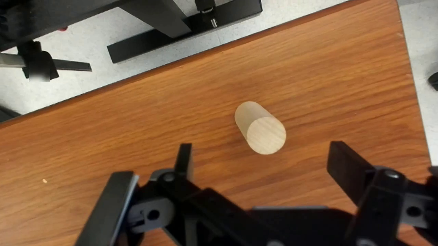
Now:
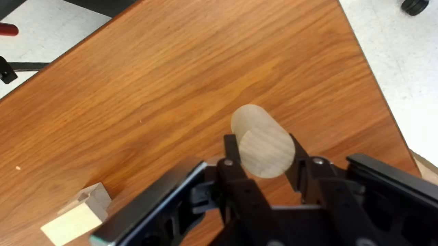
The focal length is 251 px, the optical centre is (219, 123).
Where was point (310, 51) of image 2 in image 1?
[378, 139]
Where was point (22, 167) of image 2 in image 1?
[49, 182]
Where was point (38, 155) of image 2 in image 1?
[70, 174]
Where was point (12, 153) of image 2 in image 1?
[43, 164]
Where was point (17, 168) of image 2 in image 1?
[44, 181]
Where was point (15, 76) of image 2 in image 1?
[57, 75]
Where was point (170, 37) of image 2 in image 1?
[241, 91]
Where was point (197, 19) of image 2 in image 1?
[273, 81]
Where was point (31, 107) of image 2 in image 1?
[78, 124]
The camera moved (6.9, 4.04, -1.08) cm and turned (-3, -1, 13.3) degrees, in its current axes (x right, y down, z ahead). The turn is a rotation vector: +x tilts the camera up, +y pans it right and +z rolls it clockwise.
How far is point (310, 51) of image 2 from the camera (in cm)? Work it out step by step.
Match in image 1: (378, 139)
Lens distortion: small
With the camera's turn undone = (378, 139) rotated by (3, 1, -13.3) degrees = (382, 88)
Shift in x = 382 − 310 = 72 px
Pixels from centre = 382 − 219 = 163 px
Depth = (focal length × move right − pixels from centre × move ahead) / shift = (251 × 6.9 − 163 × (-1.08)) / 72 = (1731.9 − (-176.04)) / 72 = 1907.94 / 72 = 26.5 cm
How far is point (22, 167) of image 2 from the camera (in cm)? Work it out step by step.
Match in image 1: (49, 182)
Lens distortion: small
With the camera's turn undone = (49, 182) rotated by (3, 1, -13.3) degrees = (74, 204)
Shift in x = 74 − 22 = 52 px
Pixels from centre = 74 − 219 = -145 px
Depth = (focal length × move right − pixels from centre × move ahead) / shift = (251 × 6.9 − (-145) × (-1.08)) / 52 = (1731.9 − 156.6) / 52 = 1575.3 / 52 = 30.3 cm
